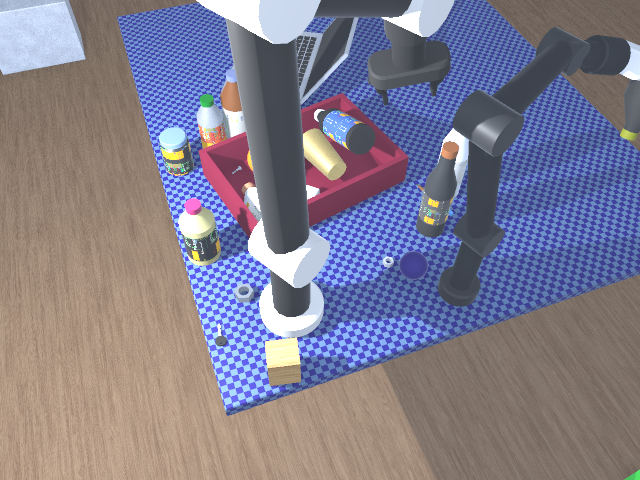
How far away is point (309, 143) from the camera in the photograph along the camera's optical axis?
127.3 cm

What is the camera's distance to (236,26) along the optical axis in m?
0.565

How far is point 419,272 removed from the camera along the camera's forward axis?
1.103 metres

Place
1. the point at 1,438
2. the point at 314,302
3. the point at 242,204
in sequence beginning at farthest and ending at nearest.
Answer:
the point at 1,438 > the point at 242,204 > the point at 314,302

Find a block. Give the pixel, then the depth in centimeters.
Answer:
(283, 361), 95.0 centimeters

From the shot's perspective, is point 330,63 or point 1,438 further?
point 1,438

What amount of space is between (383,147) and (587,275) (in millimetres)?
507

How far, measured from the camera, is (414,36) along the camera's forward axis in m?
0.804

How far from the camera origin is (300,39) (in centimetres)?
162.3

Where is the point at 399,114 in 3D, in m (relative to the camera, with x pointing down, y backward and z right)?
(-0.318, -1.448, 0.202)

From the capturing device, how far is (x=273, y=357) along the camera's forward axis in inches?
37.58

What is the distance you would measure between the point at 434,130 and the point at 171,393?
1.081m

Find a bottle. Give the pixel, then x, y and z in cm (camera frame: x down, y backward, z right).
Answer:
(199, 233), at (-1.2, -107.3, -22.6)

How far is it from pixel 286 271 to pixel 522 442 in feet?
3.684

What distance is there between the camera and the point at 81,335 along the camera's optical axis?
1.837 m

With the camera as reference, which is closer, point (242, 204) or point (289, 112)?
point (289, 112)

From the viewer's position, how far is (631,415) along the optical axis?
1700 mm

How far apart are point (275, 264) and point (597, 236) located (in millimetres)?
732

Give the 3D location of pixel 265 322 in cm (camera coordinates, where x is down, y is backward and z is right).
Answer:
(15.3, -105.6, -10.1)
